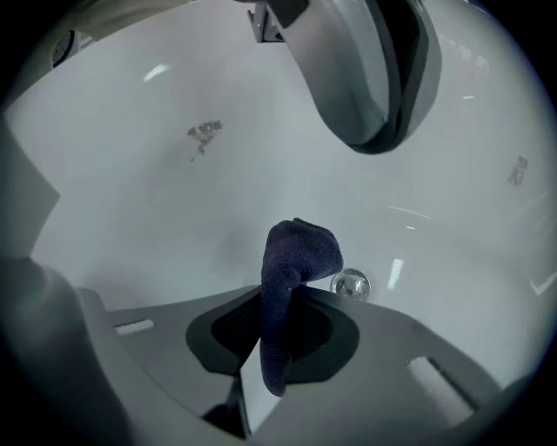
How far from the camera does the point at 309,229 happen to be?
0.097 meters

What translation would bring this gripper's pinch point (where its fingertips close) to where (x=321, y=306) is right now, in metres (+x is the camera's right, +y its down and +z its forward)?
(0.031, -0.004, -0.041)

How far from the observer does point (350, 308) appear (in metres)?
0.057

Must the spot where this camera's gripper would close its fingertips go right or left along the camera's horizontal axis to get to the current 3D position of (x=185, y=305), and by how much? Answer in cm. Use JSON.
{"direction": "left", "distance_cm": 4.7}

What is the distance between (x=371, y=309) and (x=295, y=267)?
0.051 meters

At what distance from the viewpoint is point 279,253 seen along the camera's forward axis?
9.0 cm

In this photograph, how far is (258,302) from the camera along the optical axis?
8.4 cm

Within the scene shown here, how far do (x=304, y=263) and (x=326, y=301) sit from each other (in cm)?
2.8

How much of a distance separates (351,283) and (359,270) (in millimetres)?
28

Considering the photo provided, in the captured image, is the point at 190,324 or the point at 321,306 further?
the point at 321,306

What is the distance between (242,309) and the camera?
0.228 feet

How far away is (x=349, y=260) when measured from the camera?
0.203 metres

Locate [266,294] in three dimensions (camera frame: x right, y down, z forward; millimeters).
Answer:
(-9, 51, 83)

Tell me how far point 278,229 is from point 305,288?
50 millimetres

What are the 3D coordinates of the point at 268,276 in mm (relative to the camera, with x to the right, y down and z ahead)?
(-8, 39, 87)

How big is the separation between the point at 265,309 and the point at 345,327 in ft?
0.183

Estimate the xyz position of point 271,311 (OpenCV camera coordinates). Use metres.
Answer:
(-0.005, 0.063, 0.080)

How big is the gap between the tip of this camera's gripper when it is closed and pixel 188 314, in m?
0.069

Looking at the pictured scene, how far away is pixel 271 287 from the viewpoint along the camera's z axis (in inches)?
3.27

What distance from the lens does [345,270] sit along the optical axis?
205mm

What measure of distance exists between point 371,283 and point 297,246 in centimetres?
20.2
